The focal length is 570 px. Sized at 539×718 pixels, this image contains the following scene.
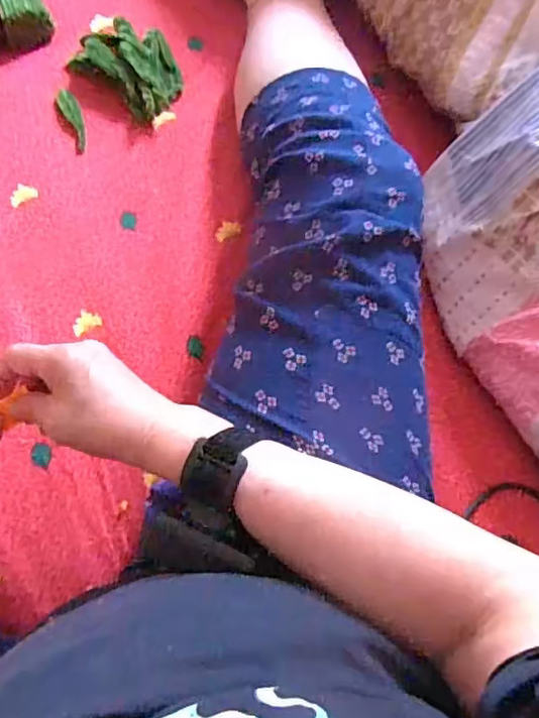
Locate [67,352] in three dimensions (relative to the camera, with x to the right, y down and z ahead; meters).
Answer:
(-0.128, -0.004, 0.365)

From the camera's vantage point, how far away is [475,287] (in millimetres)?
498

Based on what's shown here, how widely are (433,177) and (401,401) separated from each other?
254mm

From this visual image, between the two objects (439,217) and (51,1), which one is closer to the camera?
(439,217)

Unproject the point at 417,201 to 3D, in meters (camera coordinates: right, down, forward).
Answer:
(0.113, -0.121, 0.440)

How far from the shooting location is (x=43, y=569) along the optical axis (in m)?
0.464

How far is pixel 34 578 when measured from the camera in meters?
0.461

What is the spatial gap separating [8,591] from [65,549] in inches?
2.01

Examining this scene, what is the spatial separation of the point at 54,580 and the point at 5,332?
221mm

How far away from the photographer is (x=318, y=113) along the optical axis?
0.470 m

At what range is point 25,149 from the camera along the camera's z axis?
0.578m

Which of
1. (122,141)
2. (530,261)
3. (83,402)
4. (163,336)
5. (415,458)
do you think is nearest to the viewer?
(83,402)

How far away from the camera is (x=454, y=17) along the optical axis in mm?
527

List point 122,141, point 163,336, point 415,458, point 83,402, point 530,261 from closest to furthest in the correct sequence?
point 83,402, point 415,458, point 530,261, point 163,336, point 122,141

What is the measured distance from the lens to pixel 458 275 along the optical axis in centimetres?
50.9

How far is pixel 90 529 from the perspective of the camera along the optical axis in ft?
1.564

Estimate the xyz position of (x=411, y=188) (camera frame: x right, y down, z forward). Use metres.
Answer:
(0.108, -0.130, 0.436)

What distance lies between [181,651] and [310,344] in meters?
0.213

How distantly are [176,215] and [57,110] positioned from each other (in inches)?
6.99

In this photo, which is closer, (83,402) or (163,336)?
(83,402)

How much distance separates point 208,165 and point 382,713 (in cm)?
50.3

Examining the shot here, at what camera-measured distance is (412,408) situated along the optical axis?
42.0cm

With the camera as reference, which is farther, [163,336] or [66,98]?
[66,98]
